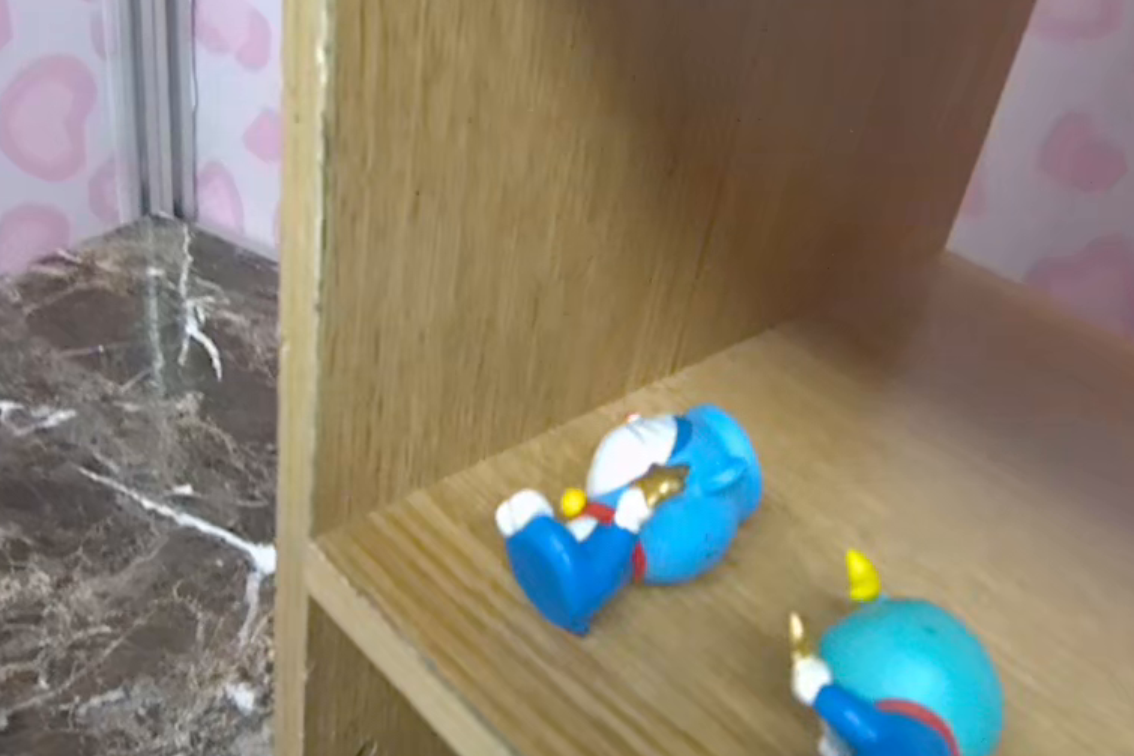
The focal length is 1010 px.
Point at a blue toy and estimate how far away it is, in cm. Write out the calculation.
Position in the image: (658, 510)
Edges: (523, 592), (748, 439)
Size in the image = sqrt((748 - 523)^2 + (592 - 439)^2) = 272 px
True size: about 4.8 cm
Depth = focal length * true size / size in the image = 1010 * 4.8 / 272 = 17.8 cm
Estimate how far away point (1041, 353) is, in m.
0.302
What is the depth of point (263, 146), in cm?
65.3
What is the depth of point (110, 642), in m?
0.375
